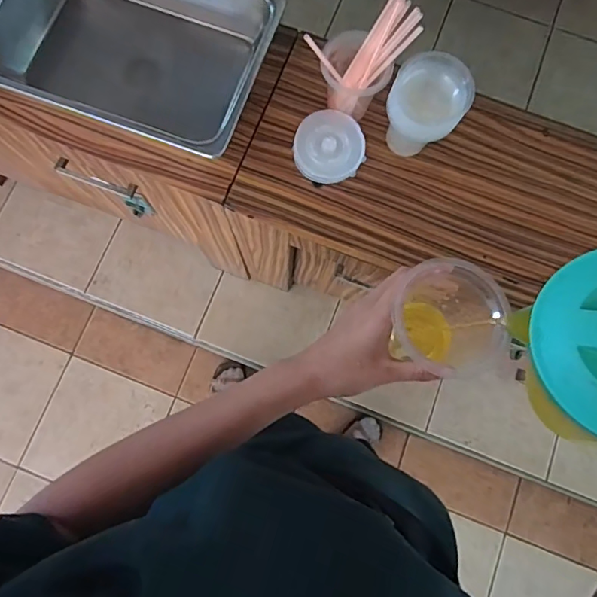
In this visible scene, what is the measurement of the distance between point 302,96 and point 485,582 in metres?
1.211

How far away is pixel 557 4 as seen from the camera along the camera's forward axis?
134.8cm

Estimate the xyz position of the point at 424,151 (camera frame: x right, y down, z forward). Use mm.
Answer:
(177, -206, 691)

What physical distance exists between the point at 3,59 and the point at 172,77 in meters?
0.226

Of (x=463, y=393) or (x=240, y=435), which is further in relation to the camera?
(x=463, y=393)

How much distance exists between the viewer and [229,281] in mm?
1250

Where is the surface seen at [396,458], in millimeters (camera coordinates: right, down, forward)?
(244, 393, 1307)

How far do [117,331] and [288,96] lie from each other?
844 millimetres

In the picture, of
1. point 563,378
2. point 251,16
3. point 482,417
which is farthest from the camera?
point 482,417

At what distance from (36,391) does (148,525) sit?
117.7cm

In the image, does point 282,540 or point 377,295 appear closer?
point 282,540

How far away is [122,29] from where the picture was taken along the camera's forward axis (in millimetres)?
721

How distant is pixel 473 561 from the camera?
4.295ft

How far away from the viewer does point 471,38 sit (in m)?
1.367

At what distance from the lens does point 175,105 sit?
28.06 inches

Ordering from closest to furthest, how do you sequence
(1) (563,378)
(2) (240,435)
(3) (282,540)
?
(3) (282,540) < (1) (563,378) < (2) (240,435)

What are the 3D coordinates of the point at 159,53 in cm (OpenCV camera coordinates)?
(-20.9, -36.9, 72.4)

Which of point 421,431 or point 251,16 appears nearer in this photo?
point 251,16

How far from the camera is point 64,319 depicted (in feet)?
4.237

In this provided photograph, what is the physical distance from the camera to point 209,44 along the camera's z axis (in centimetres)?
71.5

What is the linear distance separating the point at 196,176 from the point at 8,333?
0.896 meters

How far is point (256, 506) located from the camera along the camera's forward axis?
28.0 cm

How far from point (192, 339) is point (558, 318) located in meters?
1.022
